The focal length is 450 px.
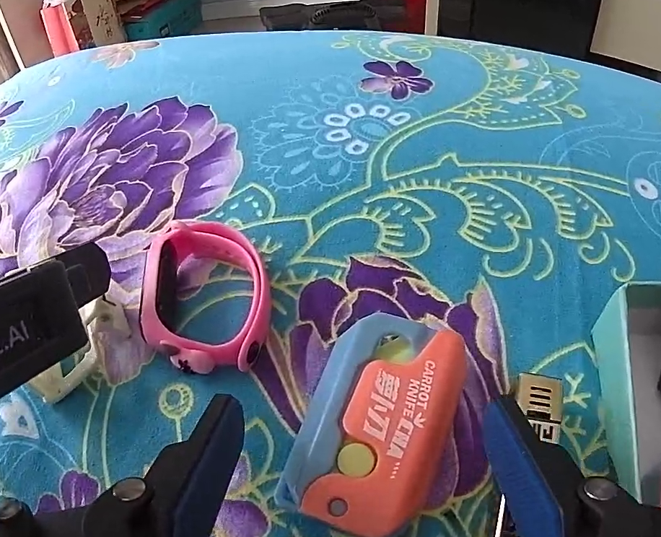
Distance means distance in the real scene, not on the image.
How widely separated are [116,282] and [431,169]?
0.15 metres

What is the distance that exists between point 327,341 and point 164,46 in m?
0.32

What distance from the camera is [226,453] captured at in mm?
97

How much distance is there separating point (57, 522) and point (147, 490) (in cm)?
2.2

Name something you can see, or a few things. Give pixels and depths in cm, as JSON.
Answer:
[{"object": "orange toy knife", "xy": [384, 426], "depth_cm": 11.9}]

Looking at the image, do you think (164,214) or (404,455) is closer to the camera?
(404,455)

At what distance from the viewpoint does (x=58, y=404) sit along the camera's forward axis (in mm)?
146

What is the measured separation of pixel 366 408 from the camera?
123 millimetres

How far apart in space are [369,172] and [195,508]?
0.17 m

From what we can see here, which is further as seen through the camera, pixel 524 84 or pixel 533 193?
pixel 524 84

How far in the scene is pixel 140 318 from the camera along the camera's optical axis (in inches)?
5.93

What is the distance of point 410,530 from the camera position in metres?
0.12

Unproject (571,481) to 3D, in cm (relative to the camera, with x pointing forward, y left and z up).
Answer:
(7.2, -4.8, -4.2)

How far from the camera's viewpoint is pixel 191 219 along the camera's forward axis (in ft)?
0.66

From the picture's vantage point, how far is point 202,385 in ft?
0.49

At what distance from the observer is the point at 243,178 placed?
0.21m

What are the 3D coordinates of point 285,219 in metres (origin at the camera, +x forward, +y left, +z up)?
(0.191, 0.020, 0.021)

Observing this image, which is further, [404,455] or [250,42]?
[250,42]
